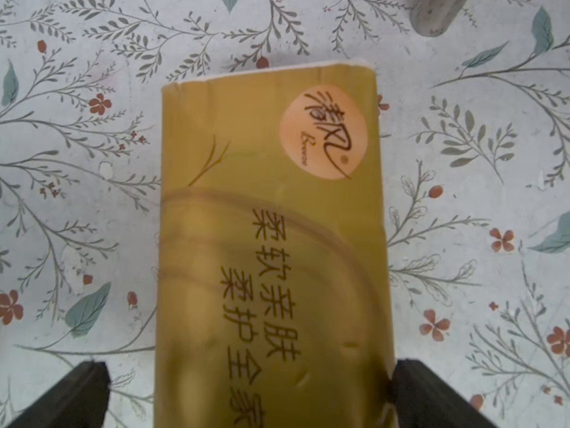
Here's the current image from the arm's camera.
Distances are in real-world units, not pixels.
The segment joining pixel (239, 284) and pixel (284, 8) has a length of 172 mm.
Looking through the camera, pixel (239, 284) is about 98 mm away.
The estimated depth of pixel (284, 8) from the camera is 194 mm.
